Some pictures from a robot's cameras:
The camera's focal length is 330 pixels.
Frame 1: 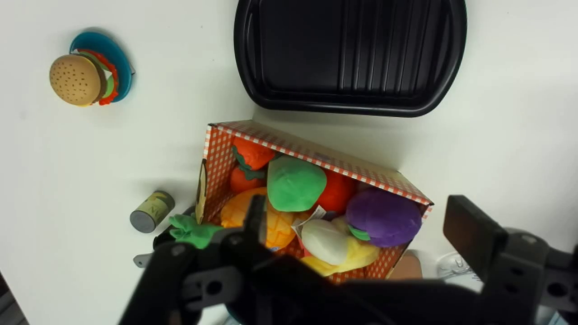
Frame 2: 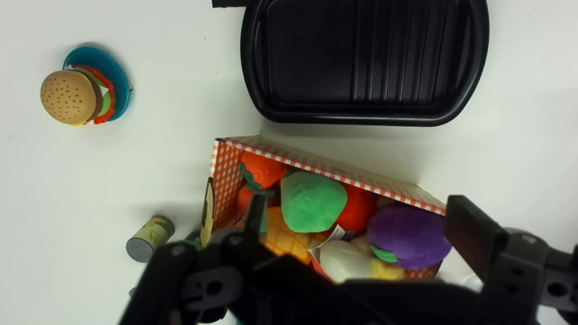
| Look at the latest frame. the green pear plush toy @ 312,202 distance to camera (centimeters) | 32.0 |
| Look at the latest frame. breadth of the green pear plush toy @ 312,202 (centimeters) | 6.6 |
